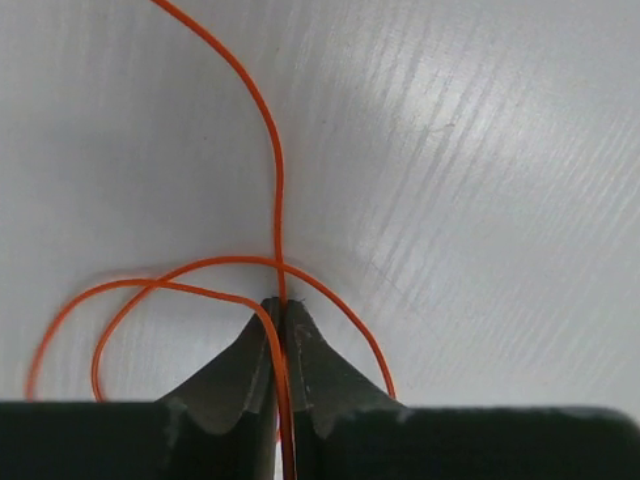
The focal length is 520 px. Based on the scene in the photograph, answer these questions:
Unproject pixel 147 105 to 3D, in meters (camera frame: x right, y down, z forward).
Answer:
(-0.044, -0.034, 0.125)

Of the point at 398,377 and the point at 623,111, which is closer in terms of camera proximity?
the point at 623,111

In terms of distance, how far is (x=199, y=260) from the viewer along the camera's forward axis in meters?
0.142

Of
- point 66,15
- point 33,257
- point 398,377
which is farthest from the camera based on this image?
point 398,377

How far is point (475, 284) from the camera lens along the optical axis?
15.2 centimetres

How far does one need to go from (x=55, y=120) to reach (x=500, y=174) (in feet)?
0.380

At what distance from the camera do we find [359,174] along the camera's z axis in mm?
137

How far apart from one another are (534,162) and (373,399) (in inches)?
3.50

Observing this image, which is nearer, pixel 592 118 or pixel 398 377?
pixel 592 118

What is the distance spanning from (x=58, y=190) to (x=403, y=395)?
0.120 meters

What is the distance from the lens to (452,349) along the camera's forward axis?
6.31 inches

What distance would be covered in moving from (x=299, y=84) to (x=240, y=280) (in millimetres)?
56

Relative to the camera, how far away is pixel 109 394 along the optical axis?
0.517 feet

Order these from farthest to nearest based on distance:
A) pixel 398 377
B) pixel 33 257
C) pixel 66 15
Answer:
pixel 398 377 > pixel 33 257 > pixel 66 15

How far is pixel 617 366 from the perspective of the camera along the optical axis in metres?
0.167

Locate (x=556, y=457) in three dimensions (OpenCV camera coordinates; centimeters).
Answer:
(1.4, 1.3, 3.2)

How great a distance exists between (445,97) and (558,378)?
0.098 meters

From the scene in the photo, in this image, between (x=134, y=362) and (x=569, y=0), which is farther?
(x=134, y=362)

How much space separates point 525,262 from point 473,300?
0.71 inches

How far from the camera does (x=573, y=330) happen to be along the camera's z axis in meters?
0.160

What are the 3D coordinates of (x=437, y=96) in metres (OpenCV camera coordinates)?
(0.028, -0.036, 0.131)

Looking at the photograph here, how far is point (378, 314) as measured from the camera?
0.504 feet

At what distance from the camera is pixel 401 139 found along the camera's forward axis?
134mm
